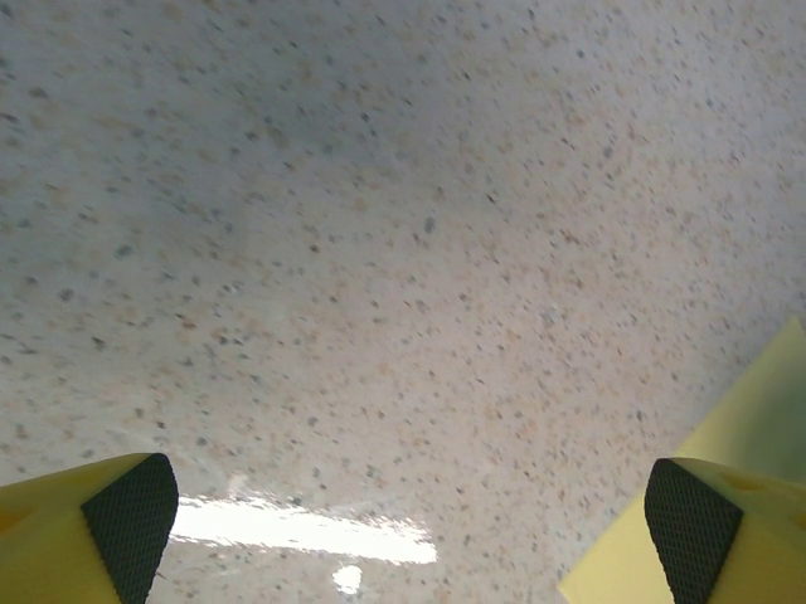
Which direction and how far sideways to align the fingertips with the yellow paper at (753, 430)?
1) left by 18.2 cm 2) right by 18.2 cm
2

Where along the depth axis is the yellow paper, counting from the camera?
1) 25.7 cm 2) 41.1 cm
1

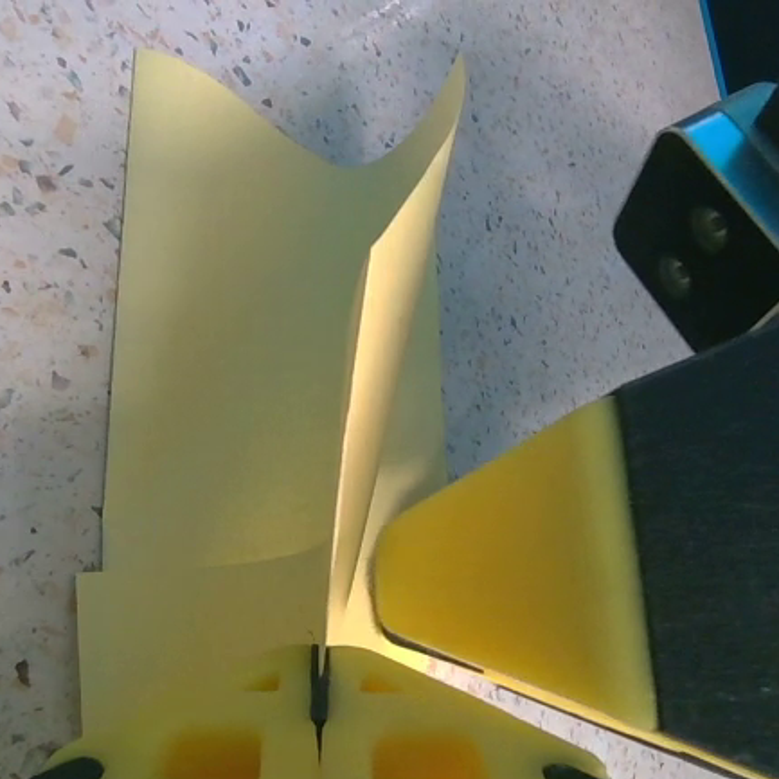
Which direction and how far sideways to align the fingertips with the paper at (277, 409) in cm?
Left by 0.9 cm

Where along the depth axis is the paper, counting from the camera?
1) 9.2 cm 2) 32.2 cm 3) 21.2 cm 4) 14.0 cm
4

